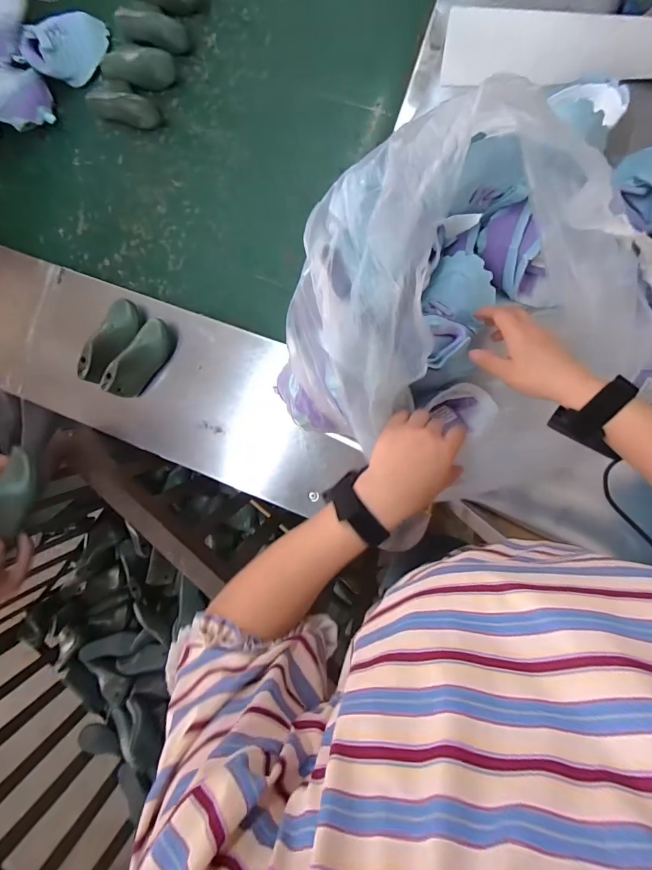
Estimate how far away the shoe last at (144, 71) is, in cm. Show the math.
Edges: (105, 57), (177, 78)
True span ≈ 12.8 cm
Span in pixels = √((177 − 105)² + (78 − 57)²) = 75 px
Focal length ≈ 390 px
Distance from the camera = focal length × true span ÷ span in pixels = 390 × 12.8 ÷ 75 = 66.6 cm
